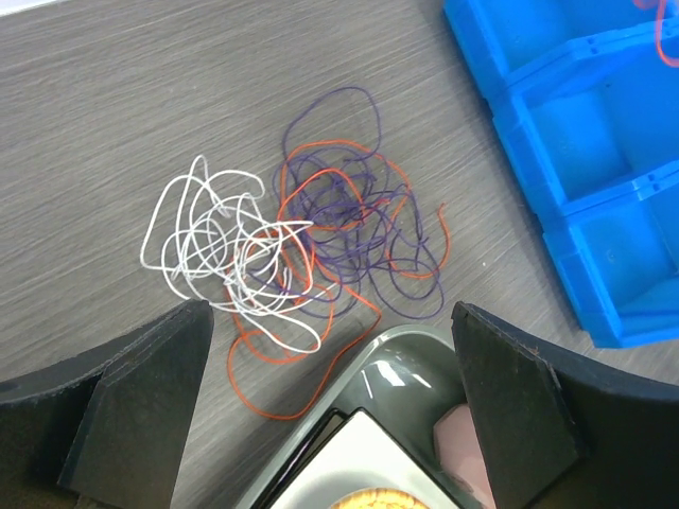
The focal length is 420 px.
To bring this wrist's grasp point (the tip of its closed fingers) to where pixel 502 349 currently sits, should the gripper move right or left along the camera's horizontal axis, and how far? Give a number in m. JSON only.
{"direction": "right", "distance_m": 0.044}

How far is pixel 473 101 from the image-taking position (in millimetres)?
499

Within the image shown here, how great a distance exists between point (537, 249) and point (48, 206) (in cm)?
49.4

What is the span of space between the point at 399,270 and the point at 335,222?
8.1cm

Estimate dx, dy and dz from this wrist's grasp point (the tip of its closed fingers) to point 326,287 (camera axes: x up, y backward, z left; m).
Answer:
(-0.011, -0.244, 0.010)

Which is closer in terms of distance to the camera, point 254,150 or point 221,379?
point 221,379

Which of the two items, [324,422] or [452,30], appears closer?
[324,422]

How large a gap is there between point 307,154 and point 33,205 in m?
0.234

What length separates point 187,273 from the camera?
35.3 cm

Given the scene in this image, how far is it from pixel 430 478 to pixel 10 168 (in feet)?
1.399

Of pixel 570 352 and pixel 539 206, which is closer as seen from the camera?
pixel 570 352

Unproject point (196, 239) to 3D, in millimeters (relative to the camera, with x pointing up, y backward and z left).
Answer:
(15, -361, 125)

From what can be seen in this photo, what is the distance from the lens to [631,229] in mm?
551

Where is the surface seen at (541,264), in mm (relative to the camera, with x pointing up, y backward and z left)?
(-9, -489, -237)

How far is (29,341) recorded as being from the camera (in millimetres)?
306

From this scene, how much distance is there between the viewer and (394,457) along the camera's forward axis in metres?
0.347

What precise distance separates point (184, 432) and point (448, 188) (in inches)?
15.75

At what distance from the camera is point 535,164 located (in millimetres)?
451

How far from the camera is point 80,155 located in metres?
0.340

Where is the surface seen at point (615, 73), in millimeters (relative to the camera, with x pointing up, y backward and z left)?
(241, -541, -362)

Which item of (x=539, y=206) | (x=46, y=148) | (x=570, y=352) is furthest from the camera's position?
(x=539, y=206)

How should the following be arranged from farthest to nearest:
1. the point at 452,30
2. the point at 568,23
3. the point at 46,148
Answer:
the point at 568,23 > the point at 452,30 > the point at 46,148

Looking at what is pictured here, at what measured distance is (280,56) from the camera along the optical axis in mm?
420

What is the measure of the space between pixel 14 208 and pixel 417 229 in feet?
1.161

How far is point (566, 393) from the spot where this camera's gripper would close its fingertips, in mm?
86

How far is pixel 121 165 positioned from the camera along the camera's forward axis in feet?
1.149

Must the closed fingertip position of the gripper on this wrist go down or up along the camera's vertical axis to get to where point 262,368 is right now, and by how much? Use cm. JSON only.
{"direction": "down", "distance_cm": 7.9}
